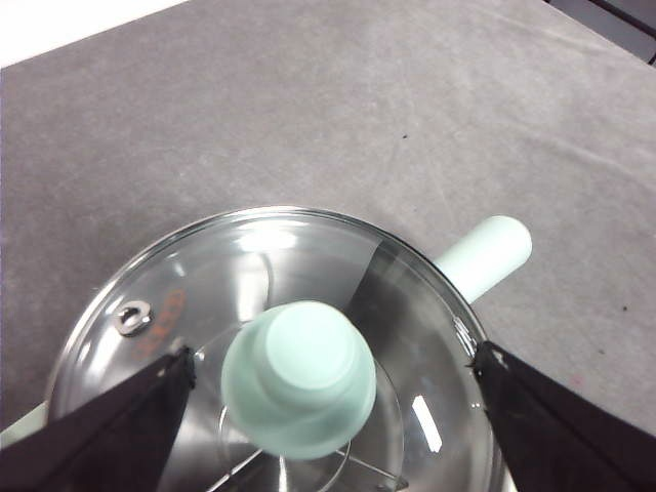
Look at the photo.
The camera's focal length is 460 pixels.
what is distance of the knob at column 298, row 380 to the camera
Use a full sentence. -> The estimated depth of the knob at column 298, row 380 from the camera is 12.9 cm.
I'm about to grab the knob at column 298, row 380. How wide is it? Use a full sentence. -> In reality, the knob at column 298, row 380 is 4.7 cm wide.
